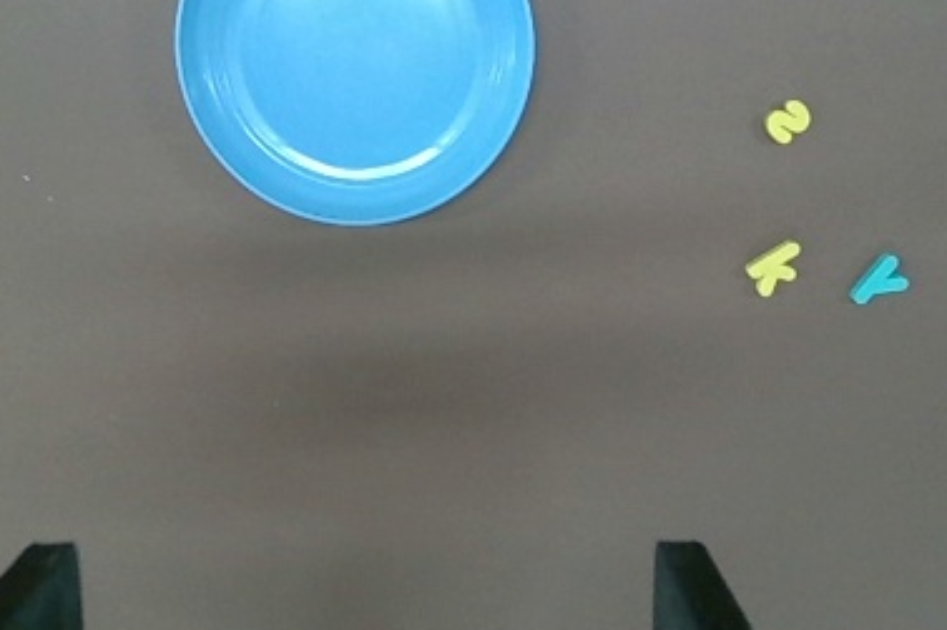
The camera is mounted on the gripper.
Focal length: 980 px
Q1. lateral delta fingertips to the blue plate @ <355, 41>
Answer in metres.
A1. Estimate: 0.034 metres left.

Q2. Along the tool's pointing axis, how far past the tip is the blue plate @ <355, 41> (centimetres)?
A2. It's 40.1 centimetres.

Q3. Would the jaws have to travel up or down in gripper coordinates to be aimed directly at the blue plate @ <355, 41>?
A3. It's up.

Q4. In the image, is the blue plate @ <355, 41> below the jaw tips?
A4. No.

